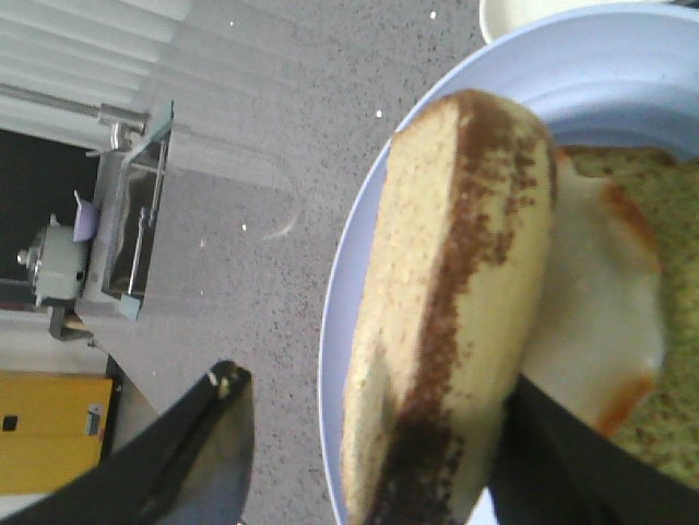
depth check: the spot at pixel column 626, row 130 vs the spot at pixel column 380, row 181, which is farther
Answer:
Probably the spot at pixel column 380, row 181.
Estimate the true distance between the spot at pixel column 380, row 181 and the spot at pixel column 381, row 455. Measure in cm. Round it.
Answer:
Around 17 centimetres.
For this image, determine the depth of the spot at pixel column 381, row 455. Measure in cm. Round it.
Answer:
9 centimetres or so.
